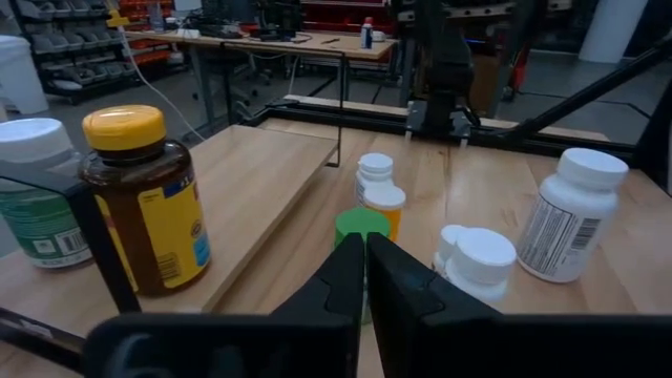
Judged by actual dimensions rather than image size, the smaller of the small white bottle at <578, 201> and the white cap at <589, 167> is the white cap.
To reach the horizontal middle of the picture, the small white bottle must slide left.
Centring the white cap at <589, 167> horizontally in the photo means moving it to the left.
